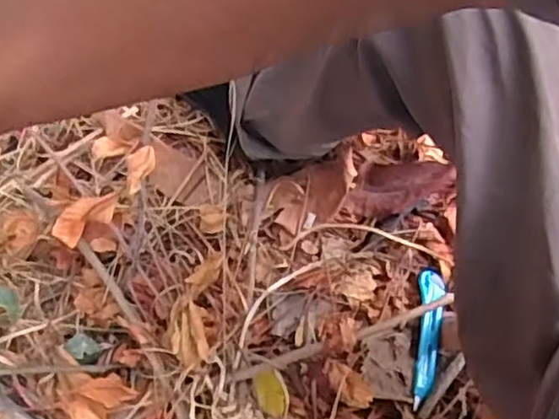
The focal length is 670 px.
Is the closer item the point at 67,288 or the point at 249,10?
the point at 249,10

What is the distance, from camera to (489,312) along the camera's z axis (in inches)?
20.66

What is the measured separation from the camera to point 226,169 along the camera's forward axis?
84.3 centimetres

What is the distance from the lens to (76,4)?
0.744ft

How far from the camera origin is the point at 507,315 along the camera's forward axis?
0.518 meters

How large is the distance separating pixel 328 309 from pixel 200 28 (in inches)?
23.31

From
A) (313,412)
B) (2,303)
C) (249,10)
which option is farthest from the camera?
(313,412)

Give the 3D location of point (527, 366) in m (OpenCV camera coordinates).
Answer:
(0.187, 0.118, 0.510)

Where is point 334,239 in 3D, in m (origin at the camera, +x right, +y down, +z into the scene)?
(0.067, 0.036, 0.814)

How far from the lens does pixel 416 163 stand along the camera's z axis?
80.4 centimetres

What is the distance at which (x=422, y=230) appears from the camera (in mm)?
804

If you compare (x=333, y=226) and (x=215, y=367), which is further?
(x=333, y=226)

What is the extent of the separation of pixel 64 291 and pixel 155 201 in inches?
5.75

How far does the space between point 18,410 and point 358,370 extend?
1.200ft

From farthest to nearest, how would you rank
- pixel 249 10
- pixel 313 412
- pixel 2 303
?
pixel 313 412 → pixel 2 303 → pixel 249 10

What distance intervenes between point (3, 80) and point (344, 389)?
22.13 inches

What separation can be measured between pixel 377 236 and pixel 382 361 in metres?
0.144

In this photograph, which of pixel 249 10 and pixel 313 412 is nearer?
pixel 249 10

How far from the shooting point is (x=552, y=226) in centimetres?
46.0

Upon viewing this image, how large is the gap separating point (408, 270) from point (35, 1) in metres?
0.635

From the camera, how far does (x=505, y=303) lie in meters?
0.517

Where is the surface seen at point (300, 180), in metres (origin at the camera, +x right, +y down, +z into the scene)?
(0.026, -0.037, 0.836)

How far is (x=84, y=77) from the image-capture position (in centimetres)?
24.6
